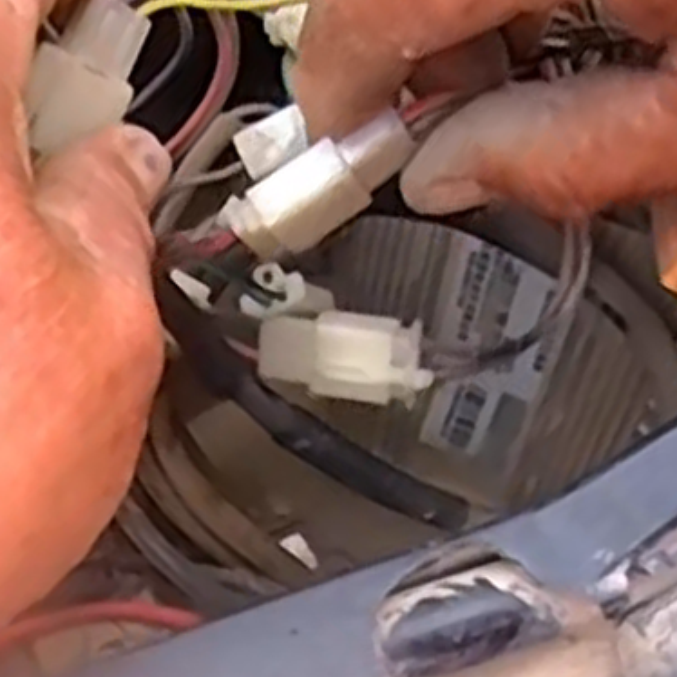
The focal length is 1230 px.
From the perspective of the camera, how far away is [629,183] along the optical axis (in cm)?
21.0

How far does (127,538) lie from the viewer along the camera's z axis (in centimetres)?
32.9

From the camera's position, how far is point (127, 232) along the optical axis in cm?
19.8

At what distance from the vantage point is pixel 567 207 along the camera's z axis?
219mm

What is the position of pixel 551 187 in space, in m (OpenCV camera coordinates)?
(0.036, -0.025, 0.217)

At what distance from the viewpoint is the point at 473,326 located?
0.32 metres

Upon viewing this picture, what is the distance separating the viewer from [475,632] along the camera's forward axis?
0.673 ft

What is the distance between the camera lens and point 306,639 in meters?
0.20

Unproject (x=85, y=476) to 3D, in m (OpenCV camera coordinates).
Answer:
(-0.034, 0.019, 0.164)

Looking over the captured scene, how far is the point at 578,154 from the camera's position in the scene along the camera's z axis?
0.693ft

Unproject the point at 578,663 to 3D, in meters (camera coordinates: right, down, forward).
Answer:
(0.043, 0.059, 0.222)

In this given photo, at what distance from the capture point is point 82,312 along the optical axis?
0.551 ft
